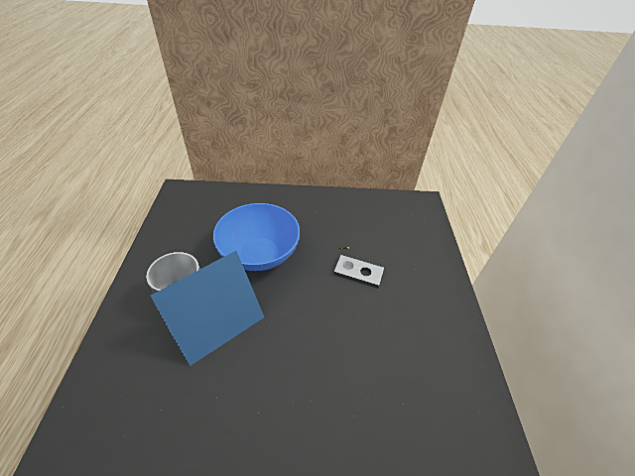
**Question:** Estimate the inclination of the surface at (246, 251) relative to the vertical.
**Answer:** 89°

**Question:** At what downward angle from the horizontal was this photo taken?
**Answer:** 47°

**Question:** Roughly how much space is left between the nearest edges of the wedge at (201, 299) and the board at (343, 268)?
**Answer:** 175 mm

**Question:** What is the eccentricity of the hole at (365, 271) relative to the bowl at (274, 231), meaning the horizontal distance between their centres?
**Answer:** 240 mm

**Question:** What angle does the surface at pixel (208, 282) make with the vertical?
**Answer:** 29°

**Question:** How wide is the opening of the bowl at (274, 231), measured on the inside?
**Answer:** 174 mm

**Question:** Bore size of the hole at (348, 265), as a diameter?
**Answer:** 25 mm

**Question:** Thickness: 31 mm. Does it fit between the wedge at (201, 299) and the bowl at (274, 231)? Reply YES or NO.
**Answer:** NO

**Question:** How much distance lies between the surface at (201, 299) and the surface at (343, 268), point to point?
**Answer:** 301 mm

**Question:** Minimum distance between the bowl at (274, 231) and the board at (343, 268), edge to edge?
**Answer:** 97 mm

